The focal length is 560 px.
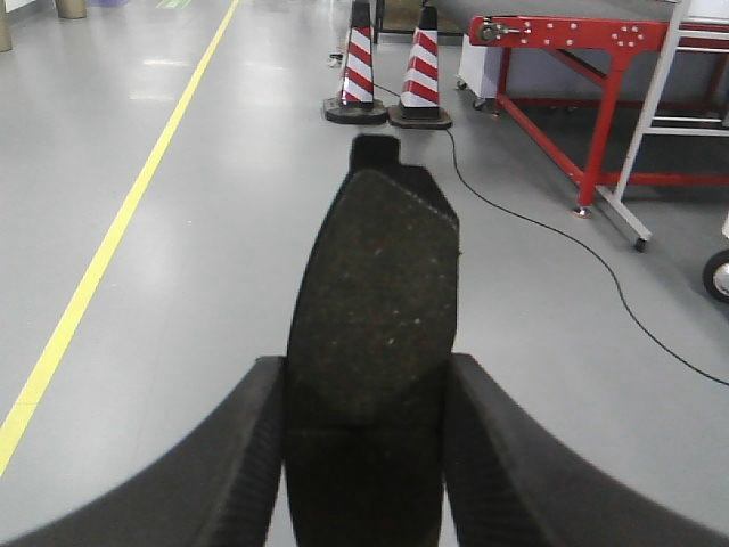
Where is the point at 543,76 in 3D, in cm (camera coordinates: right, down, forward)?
(110.2, -109.7, 346.7)

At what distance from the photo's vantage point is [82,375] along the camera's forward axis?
1.470 metres

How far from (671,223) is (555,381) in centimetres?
124.0

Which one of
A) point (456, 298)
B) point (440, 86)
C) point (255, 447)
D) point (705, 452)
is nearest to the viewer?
point (255, 447)

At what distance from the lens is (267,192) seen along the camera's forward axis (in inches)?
95.28

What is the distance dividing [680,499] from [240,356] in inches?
44.17

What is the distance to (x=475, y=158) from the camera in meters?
2.912

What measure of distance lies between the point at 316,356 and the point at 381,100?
3683 mm

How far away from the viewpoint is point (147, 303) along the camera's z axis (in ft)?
5.701

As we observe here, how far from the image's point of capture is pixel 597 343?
1.718 m

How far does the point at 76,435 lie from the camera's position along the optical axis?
1312mm

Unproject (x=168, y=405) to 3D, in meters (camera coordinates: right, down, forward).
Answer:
(-0.484, 0.370, 1.402)

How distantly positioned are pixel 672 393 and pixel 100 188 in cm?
219.9

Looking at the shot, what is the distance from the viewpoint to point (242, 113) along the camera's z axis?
3.255 metres

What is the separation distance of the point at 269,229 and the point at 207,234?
8.91 inches

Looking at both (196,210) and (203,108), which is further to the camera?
(203,108)

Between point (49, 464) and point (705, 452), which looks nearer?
point (49, 464)

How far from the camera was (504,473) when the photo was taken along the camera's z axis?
82 millimetres

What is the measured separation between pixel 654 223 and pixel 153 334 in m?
2.024

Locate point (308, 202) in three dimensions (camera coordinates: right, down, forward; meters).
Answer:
(-0.233, -0.225, 2.360)

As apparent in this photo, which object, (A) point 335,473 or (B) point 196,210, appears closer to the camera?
(A) point 335,473

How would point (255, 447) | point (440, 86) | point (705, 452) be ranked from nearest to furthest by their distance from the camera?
point (255, 447) → point (705, 452) → point (440, 86)

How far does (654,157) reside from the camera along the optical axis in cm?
300.9
